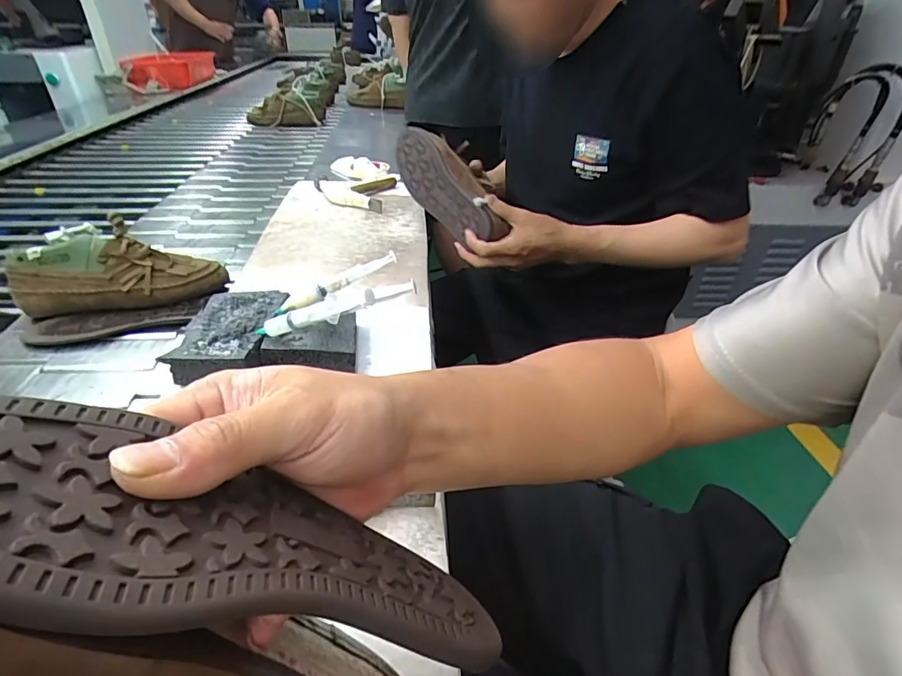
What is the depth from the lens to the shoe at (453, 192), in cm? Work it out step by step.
Edges: (402, 130), (501, 239)
Physical size parallel to the image plane ≈ 22.6 cm
Size in the image = √((501 − 402)² + (239 − 130)²) = 147 px
Focal length ≈ 480 px
Distance from the camera = focal length × physical size / size in the image = 480 × 22.6 / 147 = 73.8 cm
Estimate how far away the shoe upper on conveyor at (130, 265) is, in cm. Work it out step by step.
Edges: (8, 288), (225, 267)
Physical size parallel to the image plane ≈ 29.6 cm
Size in the image = √((225 − 8)² + (288 − 267)²) = 218 px
Distance from the camera = focal length × physical size / size in the image = 480 × 29.6 / 218 = 65.2 cm
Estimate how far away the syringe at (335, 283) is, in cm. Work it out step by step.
Edges: (275, 312), (396, 256)
Physical size parallel to the image plane ≈ 14.5 cm
Size in the image = √((396 − 275)² + (312 − 256)²) = 133 px
Distance from the camera = focal length × physical size / size in the image = 480 × 14.5 / 133 = 52.3 cm
